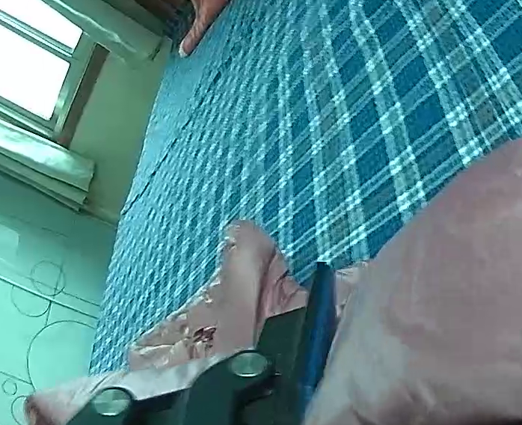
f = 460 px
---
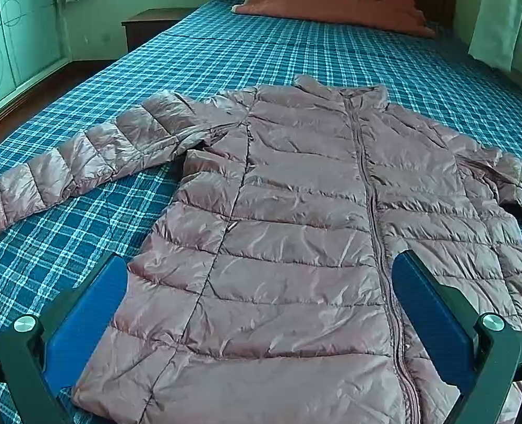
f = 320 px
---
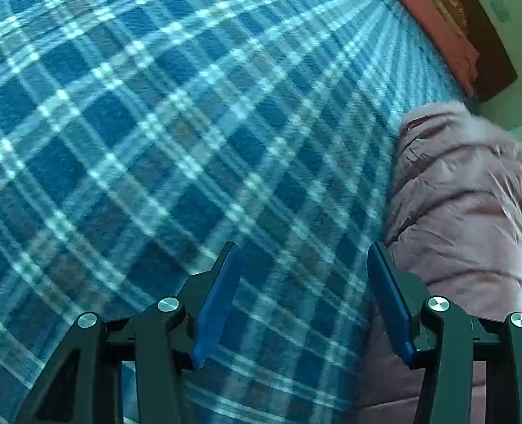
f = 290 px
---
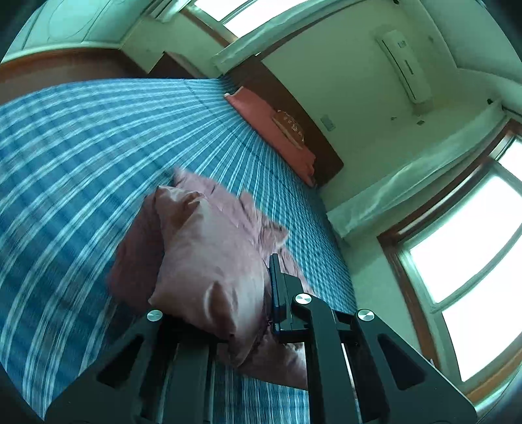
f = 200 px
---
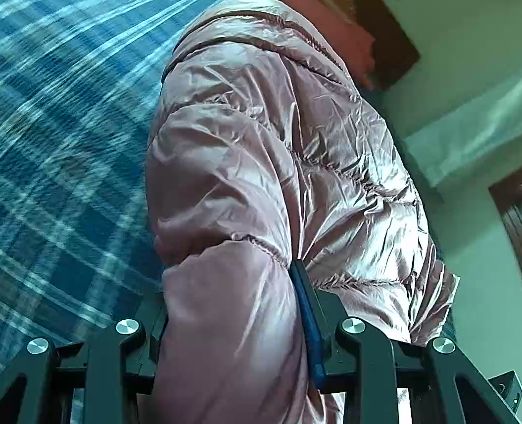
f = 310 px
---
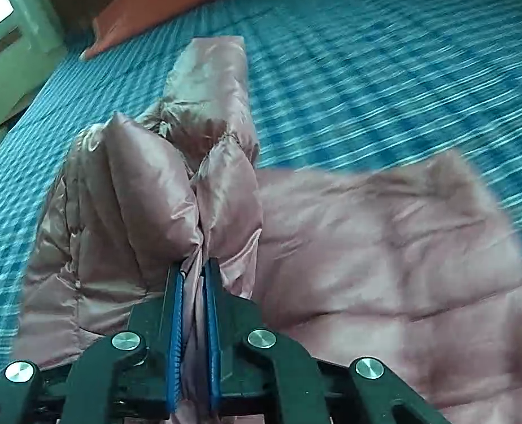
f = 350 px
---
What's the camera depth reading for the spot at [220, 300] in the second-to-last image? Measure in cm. ~8.5 cm
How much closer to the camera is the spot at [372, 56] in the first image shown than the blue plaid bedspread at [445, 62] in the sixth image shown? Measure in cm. 7.3 cm
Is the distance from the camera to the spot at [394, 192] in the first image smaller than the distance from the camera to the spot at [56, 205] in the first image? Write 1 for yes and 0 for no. 1
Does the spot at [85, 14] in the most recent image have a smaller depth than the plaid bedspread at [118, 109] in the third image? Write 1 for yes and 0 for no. 0
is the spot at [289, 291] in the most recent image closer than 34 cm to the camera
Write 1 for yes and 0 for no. 1
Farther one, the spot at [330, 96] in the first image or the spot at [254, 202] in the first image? the spot at [254, 202] in the first image
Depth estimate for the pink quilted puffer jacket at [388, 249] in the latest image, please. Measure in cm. ~22.2 cm
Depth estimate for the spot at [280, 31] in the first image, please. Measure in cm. ~53.0 cm
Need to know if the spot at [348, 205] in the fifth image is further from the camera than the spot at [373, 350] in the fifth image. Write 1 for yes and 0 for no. 1
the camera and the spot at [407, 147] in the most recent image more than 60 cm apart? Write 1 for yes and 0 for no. 0
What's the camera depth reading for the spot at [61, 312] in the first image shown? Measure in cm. ~220.4 cm
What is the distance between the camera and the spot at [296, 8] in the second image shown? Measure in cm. ~130.0 cm
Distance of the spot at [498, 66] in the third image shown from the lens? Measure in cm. ~119.2 cm
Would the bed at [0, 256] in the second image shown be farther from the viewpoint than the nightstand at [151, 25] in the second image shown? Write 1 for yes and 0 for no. 0
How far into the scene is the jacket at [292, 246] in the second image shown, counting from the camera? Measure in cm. ~34.2 cm
